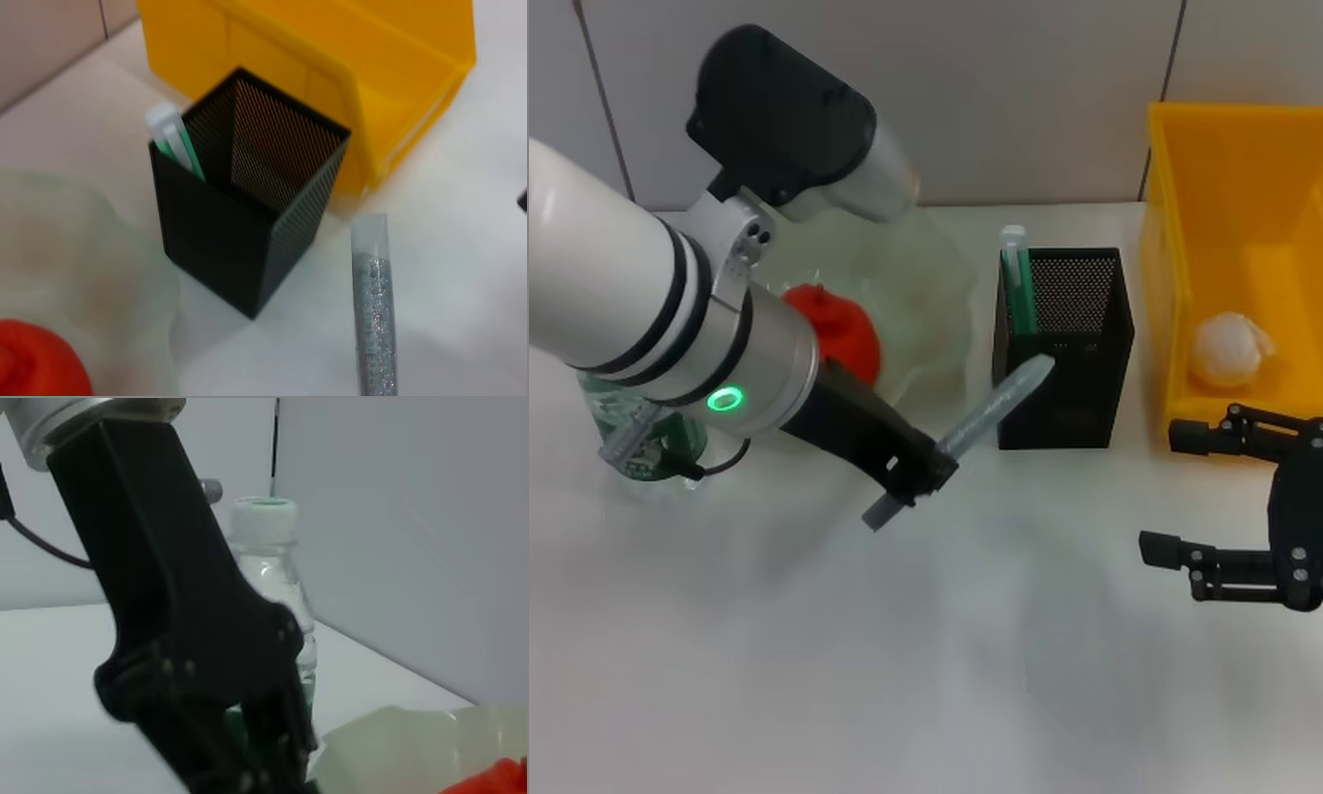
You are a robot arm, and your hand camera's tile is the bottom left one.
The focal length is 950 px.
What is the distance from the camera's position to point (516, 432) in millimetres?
667

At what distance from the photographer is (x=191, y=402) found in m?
0.912

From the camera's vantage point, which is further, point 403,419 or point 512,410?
point 403,419

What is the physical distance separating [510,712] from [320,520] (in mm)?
383

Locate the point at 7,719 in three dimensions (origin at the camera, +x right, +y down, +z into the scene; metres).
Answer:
(-0.171, 0.082, 0.627)

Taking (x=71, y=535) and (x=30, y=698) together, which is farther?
(x=71, y=535)

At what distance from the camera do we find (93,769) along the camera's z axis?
56.5 cm

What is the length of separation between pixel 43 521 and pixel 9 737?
329 mm

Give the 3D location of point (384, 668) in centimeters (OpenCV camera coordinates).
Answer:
(9.8, 5.9, 79.0)

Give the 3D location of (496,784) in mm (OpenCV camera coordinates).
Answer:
(102, 83, 434)

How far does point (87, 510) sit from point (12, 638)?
52.0 centimetres

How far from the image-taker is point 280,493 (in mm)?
959

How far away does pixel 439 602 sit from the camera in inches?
29.48

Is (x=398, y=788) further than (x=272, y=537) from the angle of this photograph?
Yes

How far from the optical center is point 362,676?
76.4 cm

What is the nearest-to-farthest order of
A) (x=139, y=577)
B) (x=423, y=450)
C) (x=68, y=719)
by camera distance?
(x=139, y=577), (x=68, y=719), (x=423, y=450)

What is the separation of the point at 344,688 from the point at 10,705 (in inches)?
9.84

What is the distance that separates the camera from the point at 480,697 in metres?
0.714

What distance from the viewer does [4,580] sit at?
2.887ft

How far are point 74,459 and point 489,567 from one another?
0.456 meters

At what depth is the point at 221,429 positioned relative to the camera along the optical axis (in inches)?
36.69

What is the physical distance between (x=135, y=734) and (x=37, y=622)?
26.0cm

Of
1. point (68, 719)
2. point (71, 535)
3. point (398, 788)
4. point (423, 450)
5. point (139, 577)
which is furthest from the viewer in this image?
point (71, 535)
